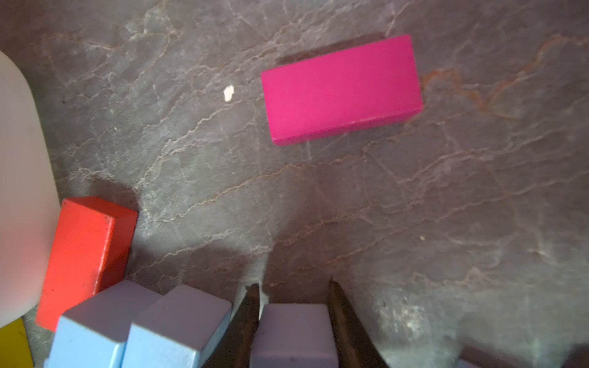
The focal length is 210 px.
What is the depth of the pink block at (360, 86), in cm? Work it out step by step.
Actual span ≈ 6.0 cm
Endpoints: (266, 108), (417, 74)
Apparent span = √((417 − 266)² + (108 − 74)²) = 155 px
Depth = focal length × actual span / apparent span = 210 × 6.0 / 155 = 8.1 cm
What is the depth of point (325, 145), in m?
0.098
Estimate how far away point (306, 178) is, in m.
0.099
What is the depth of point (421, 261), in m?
0.093
